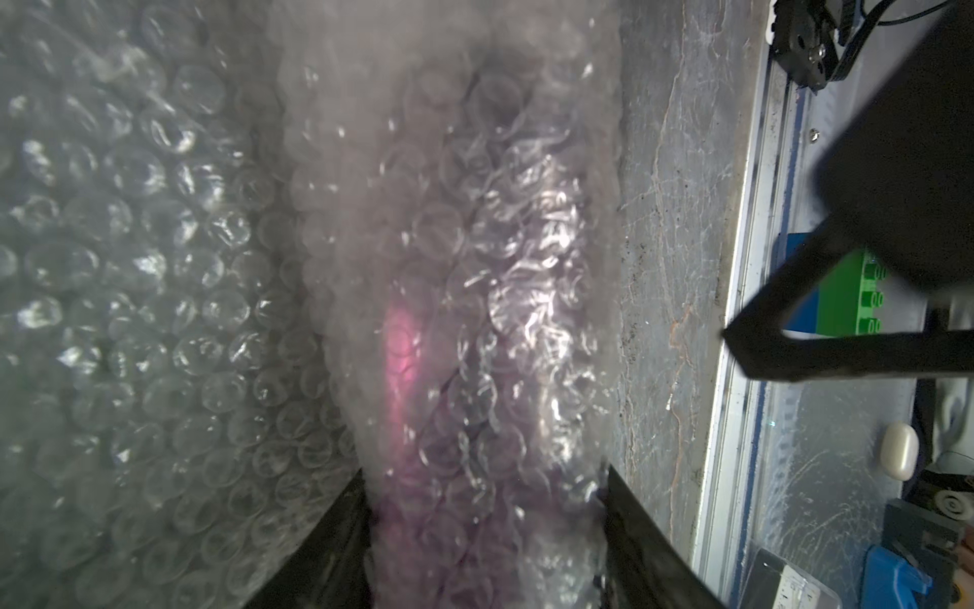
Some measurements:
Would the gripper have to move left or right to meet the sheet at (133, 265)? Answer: Left.
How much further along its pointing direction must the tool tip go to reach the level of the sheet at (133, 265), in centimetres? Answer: Approximately 0.5 cm.
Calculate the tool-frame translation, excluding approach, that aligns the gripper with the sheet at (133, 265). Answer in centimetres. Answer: Left by 7.6 cm, up by 6.0 cm.
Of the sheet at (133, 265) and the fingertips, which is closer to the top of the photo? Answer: The sheet at (133, 265).
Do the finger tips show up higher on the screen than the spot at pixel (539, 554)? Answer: Yes.
